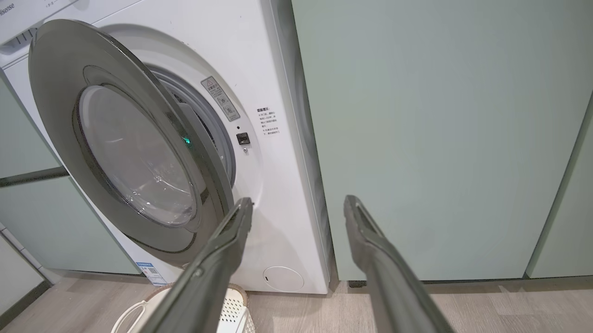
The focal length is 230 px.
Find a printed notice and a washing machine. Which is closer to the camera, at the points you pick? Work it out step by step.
Printed notice: at (211, 84), depth: about 39.2 cm
Washing machine: at (184, 126), depth: about 28.6 cm
Comparison: 28.6 < 39.2
Closer: washing machine
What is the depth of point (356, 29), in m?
0.311
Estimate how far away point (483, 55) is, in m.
0.303
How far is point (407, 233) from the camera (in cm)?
47.1
